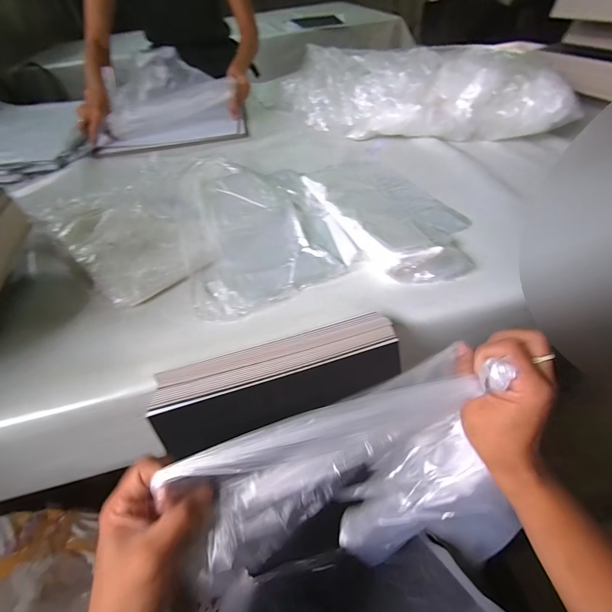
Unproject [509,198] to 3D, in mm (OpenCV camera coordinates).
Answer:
(343, -181, 548)

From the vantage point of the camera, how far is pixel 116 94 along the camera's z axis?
0.85 metres

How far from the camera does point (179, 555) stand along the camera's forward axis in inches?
9.12

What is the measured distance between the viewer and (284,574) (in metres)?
0.45

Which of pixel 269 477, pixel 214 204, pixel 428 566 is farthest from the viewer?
pixel 214 204

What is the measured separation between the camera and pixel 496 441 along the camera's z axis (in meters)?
0.26

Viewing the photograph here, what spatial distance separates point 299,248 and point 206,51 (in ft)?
3.52

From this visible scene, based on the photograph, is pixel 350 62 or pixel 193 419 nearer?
pixel 193 419

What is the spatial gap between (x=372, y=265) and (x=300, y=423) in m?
0.26

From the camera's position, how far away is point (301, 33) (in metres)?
1.93

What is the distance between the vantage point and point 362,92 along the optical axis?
2.351ft

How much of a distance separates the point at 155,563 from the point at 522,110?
0.86 metres

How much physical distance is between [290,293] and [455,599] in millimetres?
366

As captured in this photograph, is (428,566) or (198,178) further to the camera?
(198,178)

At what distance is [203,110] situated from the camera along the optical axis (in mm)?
901

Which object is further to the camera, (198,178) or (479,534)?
(198,178)

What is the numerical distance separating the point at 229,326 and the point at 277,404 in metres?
0.20

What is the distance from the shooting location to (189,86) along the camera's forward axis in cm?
86.4

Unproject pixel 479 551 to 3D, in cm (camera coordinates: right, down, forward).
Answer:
(21.5, 30.5, 40.2)

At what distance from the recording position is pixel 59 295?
46.8 centimetres

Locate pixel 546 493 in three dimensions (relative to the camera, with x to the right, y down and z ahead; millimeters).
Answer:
(191, 149, 257)

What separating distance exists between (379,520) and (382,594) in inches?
3.43

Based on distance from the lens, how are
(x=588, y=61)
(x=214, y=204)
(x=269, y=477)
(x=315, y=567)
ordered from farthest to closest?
(x=588, y=61) → (x=214, y=204) → (x=315, y=567) → (x=269, y=477)
